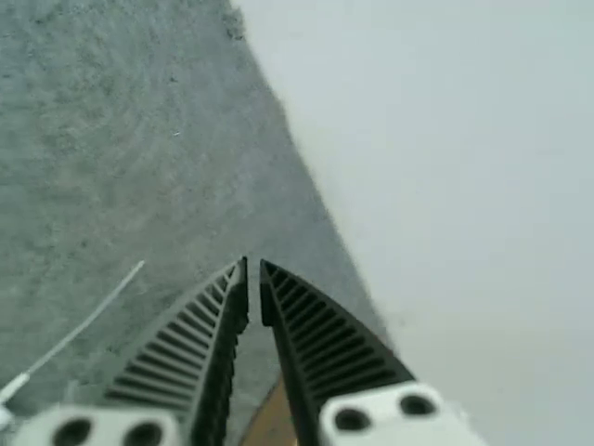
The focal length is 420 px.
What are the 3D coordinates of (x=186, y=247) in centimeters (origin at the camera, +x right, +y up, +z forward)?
(-8.0, -1.5, 30.4)

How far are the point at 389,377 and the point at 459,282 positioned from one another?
0.408 metres

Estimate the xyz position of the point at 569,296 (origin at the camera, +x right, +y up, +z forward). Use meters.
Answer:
(0.261, -0.067, 0.403)

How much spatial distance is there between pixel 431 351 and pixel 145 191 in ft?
1.280

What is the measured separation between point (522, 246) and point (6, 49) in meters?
0.438

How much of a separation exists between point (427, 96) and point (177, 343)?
0.376 meters

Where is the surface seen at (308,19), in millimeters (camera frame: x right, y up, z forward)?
(12, 217, 440)

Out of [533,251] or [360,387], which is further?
[533,251]

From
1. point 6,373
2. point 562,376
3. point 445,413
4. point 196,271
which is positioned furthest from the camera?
point 562,376

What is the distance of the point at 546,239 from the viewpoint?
39.5cm

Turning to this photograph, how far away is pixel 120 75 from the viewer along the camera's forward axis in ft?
0.961

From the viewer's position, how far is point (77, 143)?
0.861 ft

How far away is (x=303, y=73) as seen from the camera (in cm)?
45.7

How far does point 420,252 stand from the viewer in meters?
0.469

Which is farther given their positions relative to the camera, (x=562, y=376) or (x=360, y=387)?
(x=562, y=376)

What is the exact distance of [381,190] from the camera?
46.5cm

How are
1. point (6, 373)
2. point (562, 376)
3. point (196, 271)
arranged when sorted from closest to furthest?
point (6, 373), point (196, 271), point (562, 376)

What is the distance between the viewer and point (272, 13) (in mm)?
445

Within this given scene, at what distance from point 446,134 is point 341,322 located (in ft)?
1.163

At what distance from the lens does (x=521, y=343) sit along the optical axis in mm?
447

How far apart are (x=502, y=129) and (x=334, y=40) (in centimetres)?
18.8

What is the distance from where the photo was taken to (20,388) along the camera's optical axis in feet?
0.705

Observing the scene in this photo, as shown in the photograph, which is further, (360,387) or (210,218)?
(210,218)
